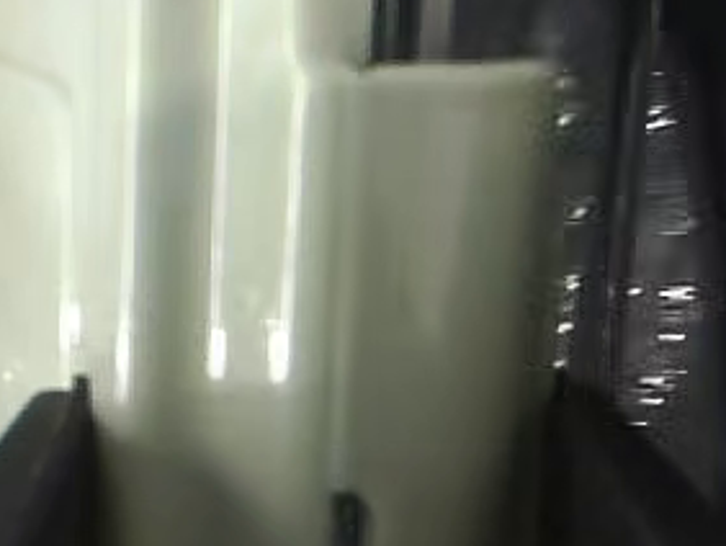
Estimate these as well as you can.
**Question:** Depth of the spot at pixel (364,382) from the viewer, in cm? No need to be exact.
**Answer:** 9

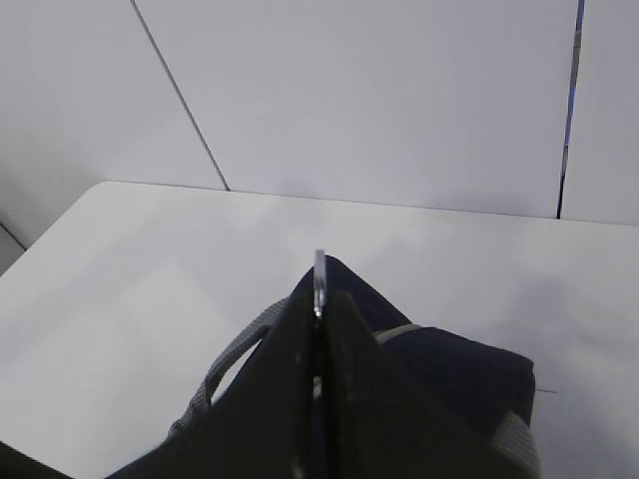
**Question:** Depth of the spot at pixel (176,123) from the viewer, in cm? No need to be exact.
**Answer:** 65

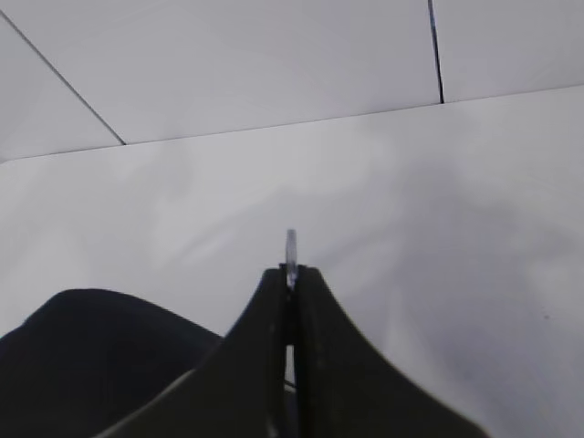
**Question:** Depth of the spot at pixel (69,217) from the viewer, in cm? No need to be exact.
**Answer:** 59

